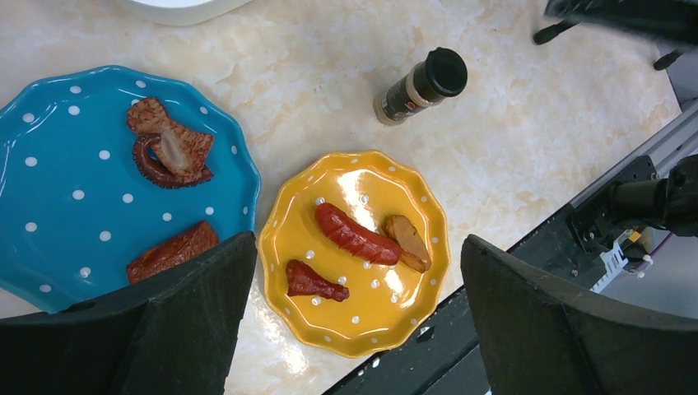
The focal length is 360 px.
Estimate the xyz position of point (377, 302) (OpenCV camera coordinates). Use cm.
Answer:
(2.3, 10.5, 35.7)

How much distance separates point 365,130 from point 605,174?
1.232ft

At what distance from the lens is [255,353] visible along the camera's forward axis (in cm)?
32.1

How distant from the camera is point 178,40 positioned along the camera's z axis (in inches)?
12.34

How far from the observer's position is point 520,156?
0.45m

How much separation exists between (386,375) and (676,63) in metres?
0.69

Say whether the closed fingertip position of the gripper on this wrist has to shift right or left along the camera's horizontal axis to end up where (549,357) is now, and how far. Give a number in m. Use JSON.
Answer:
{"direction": "right", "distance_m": 0.045}

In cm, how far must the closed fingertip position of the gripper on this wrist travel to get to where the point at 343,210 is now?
20.3

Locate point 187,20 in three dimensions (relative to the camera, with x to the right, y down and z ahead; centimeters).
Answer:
(-14.4, -15.1, 30.2)

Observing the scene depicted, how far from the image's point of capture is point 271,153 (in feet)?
1.11

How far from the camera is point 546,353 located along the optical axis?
8.2 centimetres

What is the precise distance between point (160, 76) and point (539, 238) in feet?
1.51

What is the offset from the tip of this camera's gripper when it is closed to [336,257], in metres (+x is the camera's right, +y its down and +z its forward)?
(-0.018, 0.039, 0.196)

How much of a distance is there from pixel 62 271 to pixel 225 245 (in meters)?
0.23

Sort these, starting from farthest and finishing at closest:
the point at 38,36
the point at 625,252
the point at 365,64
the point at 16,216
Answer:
the point at 625,252 > the point at 365,64 > the point at 38,36 > the point at 16,216

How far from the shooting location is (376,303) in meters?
0.36

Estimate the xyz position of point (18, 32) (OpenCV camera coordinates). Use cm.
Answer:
(-25.9, -12.7, 27.2)

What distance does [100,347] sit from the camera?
60mm

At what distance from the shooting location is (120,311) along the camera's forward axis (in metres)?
0.07

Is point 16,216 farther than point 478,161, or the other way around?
point 478,161

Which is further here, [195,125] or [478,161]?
[478,161]

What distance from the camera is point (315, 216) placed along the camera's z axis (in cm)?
32.3

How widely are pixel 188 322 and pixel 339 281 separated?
0.849 ft

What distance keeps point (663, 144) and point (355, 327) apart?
57.8cm

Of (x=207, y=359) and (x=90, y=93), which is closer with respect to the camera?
(x=207, y=359)

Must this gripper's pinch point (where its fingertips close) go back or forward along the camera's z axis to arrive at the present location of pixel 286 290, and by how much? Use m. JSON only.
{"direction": "forward", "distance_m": 0.171}

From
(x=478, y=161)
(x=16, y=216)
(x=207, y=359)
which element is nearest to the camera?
(x=207, y=359)
